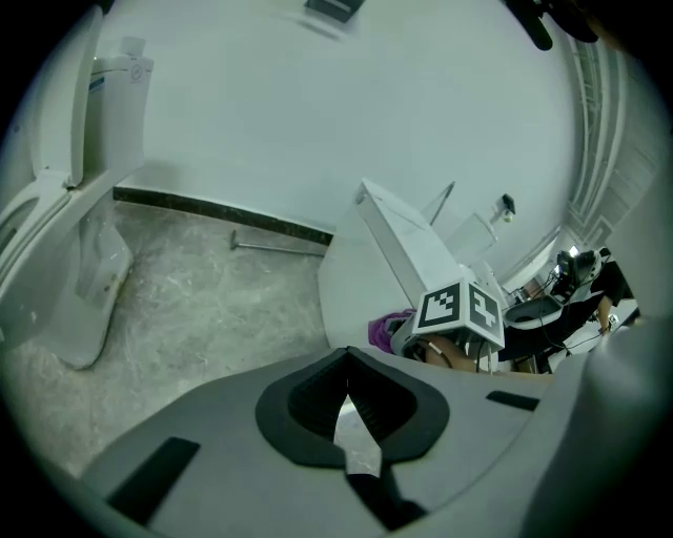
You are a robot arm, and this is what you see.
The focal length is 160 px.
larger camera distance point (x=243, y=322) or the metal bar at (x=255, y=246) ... the metal bar at (x=255, y=246)
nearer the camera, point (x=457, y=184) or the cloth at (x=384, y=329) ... the cloth at (x=384, y=329)
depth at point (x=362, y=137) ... 58.6 centimeters
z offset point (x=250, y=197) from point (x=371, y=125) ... 14.7 centimeters
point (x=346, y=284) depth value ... 55.7 centimeters
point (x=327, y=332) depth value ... 65.5 centimeters
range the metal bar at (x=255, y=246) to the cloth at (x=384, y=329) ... 72.8 centimeters
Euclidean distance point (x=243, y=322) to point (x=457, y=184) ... 140.8 centimeters
